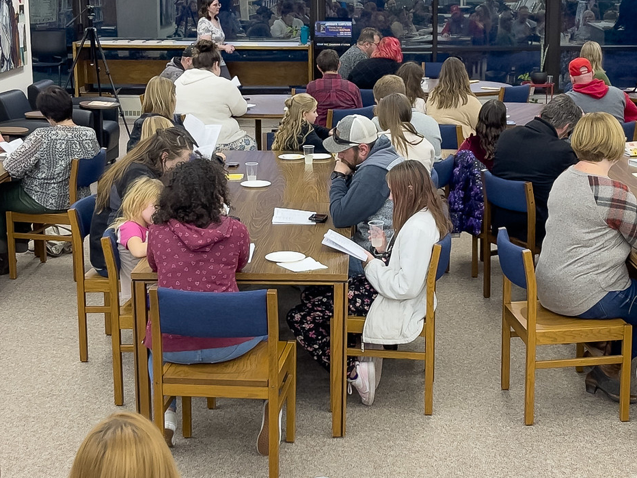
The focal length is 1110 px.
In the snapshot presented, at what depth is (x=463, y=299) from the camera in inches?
242

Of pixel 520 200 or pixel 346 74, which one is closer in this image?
pixel 520 200

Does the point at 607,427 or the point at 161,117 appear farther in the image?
the point at 161,117

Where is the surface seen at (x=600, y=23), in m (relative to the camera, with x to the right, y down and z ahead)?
(3.41, -2.61, 13.54)

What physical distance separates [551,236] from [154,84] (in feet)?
11.0

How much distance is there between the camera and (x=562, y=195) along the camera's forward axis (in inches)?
174

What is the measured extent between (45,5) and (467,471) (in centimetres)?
1069

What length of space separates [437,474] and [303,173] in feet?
8.44

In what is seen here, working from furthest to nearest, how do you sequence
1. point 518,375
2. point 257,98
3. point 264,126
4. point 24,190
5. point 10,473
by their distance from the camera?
point 264,126, point 257,98, point 24,190, point 518,375, point 10,473

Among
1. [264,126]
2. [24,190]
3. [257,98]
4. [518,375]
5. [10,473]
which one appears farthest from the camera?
[264,126]

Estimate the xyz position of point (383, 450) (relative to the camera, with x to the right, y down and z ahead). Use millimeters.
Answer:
(246, 801, 4219)

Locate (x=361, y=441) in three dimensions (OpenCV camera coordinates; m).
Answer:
(0.16, 0.78, 4.31)

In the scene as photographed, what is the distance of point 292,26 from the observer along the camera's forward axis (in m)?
13.7

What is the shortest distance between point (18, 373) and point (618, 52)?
10342 millimetres

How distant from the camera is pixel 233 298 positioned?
12.0 feet

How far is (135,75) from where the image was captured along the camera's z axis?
44.2ft

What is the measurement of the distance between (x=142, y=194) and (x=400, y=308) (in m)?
1.15

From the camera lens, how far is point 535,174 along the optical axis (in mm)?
5901

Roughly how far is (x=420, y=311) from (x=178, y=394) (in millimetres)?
1095

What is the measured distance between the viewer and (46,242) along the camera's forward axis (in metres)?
7.17

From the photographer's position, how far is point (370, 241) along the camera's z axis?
4737 mm

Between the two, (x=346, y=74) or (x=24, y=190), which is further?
(x=346, y=74)

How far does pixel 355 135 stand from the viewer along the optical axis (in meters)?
5.11
